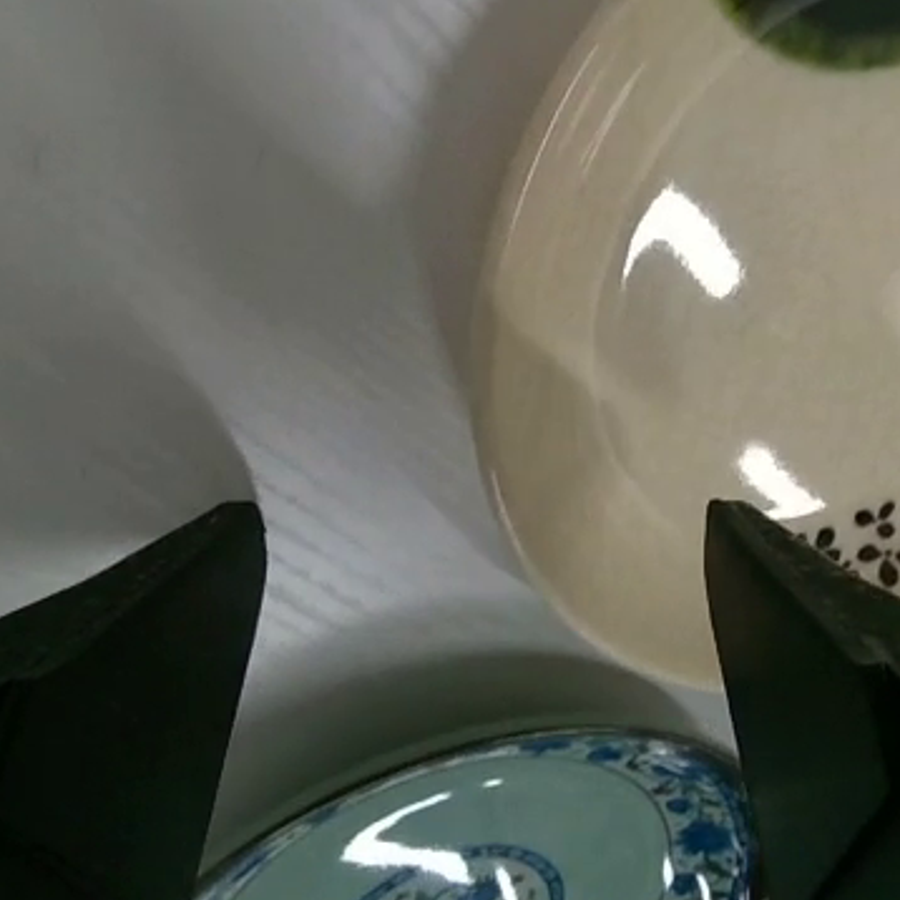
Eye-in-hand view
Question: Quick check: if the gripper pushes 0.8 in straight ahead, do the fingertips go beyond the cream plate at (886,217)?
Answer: No

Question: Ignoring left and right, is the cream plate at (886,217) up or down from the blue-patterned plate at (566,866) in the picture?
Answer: up

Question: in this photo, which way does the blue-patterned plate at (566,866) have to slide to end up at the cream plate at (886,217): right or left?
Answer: right

